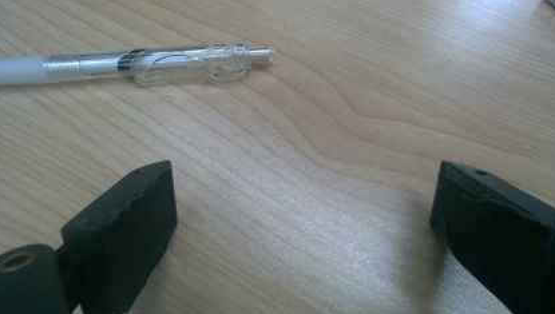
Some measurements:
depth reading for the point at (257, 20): 15 cm
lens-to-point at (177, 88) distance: 13 cm
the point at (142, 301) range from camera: 9 cm
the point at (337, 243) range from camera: 10 cm
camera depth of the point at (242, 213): 10 cm
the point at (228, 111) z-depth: 12 cm
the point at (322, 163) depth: 11 cm
